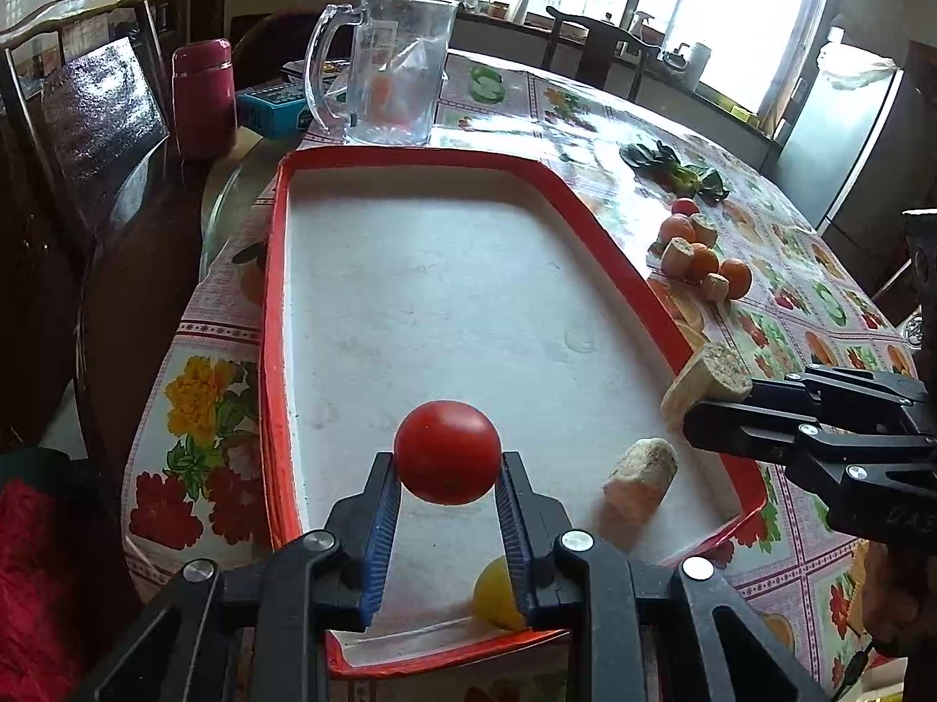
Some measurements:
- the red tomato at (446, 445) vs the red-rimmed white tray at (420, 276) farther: the red-rimmed white tray
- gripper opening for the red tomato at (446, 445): 1.2 in
